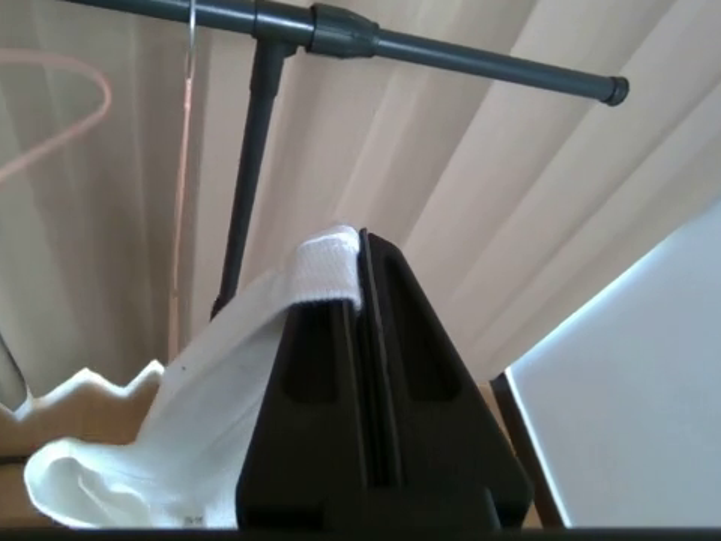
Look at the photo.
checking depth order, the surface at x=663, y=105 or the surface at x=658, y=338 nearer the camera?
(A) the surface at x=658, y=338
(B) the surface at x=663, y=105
B
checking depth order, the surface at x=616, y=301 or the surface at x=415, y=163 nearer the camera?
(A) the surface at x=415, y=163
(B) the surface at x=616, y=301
A
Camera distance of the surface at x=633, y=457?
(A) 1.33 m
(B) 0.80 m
A
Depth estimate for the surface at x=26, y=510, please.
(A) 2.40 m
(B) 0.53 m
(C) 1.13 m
C
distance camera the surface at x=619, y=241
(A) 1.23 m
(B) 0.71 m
A
